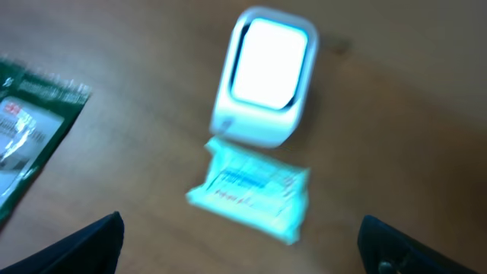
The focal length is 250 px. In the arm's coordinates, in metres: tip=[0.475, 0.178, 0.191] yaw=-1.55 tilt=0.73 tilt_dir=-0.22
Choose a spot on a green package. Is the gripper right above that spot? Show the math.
Green package: pixel (41, 103)
Where the gripper would land: (205, 212)
Error right in the image ≈ -0.189 m
Error up in the image ≈ 0.116 m
Image right, in the arm's axes = (cos(yaw), sin(yaw)) = (cos(-1.55), sin(-1.55)) = (0.021, -1.000)
Image up, in the arm's axes = (-sin(yaw), cos(yaw)) = (1.000, 0.021)
Move = error right · image right + error up · image up = -0.189 · (0.021, -1.000) + 0.116 · (1.000, 0.021) = (0.112, 0.191) m
Goal = tip + move = (0.475, 0.178) + (0.112, 0.191) = (0.587, 0.369) m
Length of the move = √(0.112² + 0.191²) = 0.221 m
Lined up (within 0.02 m)? 0.221 ≥ 0.02, so no
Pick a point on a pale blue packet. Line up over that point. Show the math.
Pale blue packet: pixel (253, 191)
Where the gripper would land: (205, 212)
Error right in the image ≈ 0.056 m
Error up in the image ≈ 0.025 m
Image right, in the arm's axes = (cos(yaw), sin(yaw)) = (cos(-1.55), sin(-1.55)) = (0.021, -1.000)
Image up, in the arm's axes = (-sin(yaw), cos(yaw)) = (1.000, 0.021)
Move = error right · image right + error up · image up = 0.056 · (0.021, -1.000) + 0.025 · (1.000, 0.021) = (0.026, -0.055) m
Goal = tip + move = (0.475, 0.178) + (0.026, -0.055) = (0.501, 0.123) m
Length of the move = √(0.026² + (-0.055)²) = 0.061 m
Lined up before moving (within 0.02 m)? 0.061 ≥ 0.02, so no
